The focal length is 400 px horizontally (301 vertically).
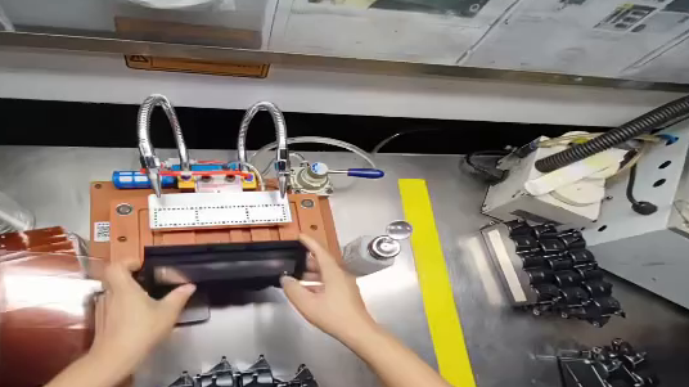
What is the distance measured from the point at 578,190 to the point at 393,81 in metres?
0.35

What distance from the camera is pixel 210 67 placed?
0.44m

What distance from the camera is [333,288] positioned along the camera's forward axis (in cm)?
38.4

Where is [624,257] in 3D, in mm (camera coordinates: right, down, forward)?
(433, 137, 682)

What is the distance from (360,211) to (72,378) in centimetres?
52.0

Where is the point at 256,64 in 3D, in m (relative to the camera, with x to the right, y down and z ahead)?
(-0.097, -0.181, 0.450)

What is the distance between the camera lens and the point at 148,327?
12.36 inches

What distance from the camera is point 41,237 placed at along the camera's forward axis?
1.553 ft

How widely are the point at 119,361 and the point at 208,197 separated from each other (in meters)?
0.26

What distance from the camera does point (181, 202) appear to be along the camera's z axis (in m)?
0.47

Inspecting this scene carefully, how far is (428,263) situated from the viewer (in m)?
0.63

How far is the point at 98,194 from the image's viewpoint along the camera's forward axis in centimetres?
51.3

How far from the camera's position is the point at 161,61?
0.43m

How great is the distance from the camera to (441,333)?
0.58 metres

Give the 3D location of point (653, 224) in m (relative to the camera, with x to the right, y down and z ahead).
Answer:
(0.423, 0.061, 0.617)
